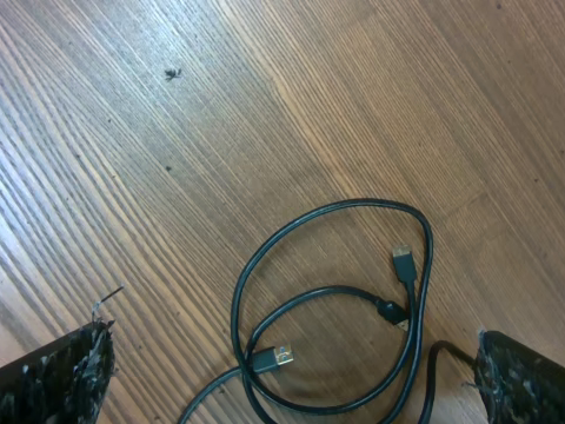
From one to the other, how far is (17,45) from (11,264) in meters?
0.147

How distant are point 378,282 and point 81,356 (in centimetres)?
24.4

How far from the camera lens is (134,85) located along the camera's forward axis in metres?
0.268

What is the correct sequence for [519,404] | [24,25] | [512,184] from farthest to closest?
[512,184] → [24,25] → [519,404]

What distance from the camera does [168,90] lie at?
0.271m

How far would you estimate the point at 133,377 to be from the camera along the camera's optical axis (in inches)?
11.02

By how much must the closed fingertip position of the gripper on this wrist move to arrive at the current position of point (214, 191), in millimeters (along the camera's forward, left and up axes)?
(183, 52, 49)

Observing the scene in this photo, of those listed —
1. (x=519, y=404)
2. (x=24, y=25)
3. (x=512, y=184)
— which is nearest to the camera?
(x=519, y=404)

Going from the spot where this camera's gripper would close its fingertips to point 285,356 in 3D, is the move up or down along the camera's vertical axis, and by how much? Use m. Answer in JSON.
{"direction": "down", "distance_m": 0.076}

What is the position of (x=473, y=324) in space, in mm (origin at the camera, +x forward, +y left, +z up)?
(307, -158, -93)

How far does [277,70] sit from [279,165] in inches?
2.72

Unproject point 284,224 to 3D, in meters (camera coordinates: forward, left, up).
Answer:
(0.285, -0.002, -0.009)

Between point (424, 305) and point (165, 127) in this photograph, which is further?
point (424, 305)

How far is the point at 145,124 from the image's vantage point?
10.66 inches

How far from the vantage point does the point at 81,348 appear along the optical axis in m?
0.084

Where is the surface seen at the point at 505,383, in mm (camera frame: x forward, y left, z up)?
(81, -49, -38)

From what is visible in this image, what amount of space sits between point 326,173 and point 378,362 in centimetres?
15.5

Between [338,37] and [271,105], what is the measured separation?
0.072m

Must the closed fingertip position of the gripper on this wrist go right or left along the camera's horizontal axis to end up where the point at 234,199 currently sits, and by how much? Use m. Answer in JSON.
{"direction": "left", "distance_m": 0.038}

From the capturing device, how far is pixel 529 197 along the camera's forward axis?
30.6 cm

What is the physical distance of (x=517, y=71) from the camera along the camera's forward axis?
0.298m

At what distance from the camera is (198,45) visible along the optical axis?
27.1 centimetres

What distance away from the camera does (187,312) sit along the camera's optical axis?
0.923 ft

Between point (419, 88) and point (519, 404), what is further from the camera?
point (419, 88)

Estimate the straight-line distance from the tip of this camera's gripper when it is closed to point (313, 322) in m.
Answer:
0.204

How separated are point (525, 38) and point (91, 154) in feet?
1.132

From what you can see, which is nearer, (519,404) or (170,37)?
(519,404)
